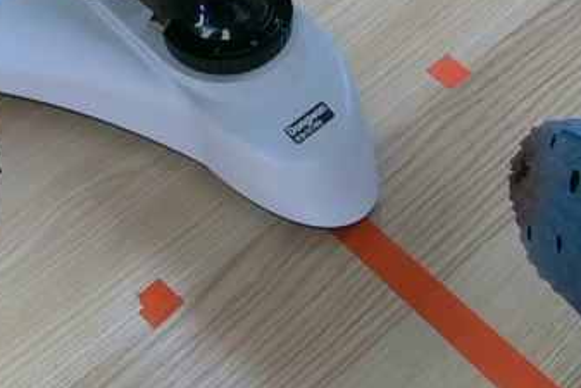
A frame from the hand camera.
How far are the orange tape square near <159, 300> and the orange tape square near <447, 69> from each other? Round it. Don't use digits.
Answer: Eight inches
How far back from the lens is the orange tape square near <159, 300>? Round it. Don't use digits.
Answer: Thirteen inches
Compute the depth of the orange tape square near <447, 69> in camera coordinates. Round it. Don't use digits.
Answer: Sixteen inches
